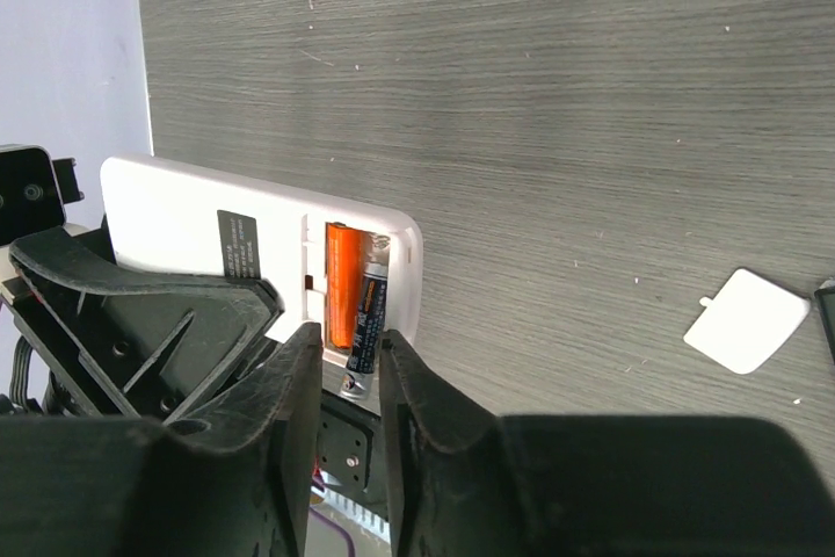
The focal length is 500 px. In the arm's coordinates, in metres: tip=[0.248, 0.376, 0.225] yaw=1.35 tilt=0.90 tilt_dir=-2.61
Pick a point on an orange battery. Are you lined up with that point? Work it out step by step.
Orange battery: pixel (343, 258)
Spot straight below the gripper: (358, 332)
Error right in the image ≈ -0.003 m
Error up in the image ≈ 0.024 m
Image right, in the arm's axes = (cos(yaw), sin(yaw)) = (cos(1.35), sin(1.35)) = (0.219, 0.976)
Image up, in the arm's axes = (-sin(yaw), cos(yaw)) = (-0.976, 0.219)
Move = error right * image right + error up * image up = -0.003 * (0.219, 0.976) + 0.024 * (-0.976, 0.219) = (-0.024, 0.002) m
Goal = tip + move = (0.248, 0.376) + (-0.024, 0.002) = (0.224, 0.378) m
Length of the move = sqrt((-0.024)^2 + 0.002^2) = 0.024 m
Lined up (within 0.02 m)? 0.024 >= 0.02, so no
